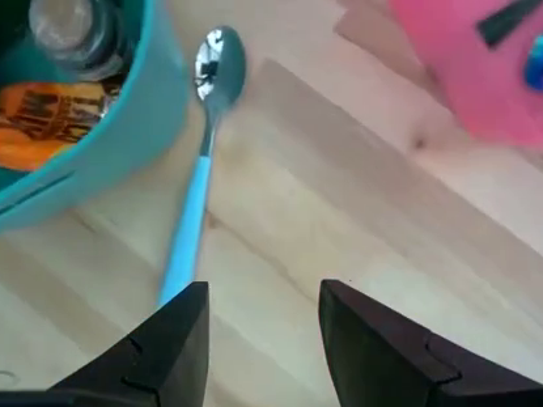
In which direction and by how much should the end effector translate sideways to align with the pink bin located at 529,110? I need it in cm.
right by 11.4
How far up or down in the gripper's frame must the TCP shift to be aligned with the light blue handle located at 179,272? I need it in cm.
down by 4.9
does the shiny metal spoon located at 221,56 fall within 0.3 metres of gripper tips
Yep
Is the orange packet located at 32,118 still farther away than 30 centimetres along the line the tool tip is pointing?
Nope
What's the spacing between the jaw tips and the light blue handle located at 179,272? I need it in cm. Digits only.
13.5
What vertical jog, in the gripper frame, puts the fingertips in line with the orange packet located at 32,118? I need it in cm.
up by 3.4
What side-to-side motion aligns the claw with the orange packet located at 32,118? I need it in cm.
left by 11.8
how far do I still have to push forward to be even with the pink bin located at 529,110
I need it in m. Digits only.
0.089
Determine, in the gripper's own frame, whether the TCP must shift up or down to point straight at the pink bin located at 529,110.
up
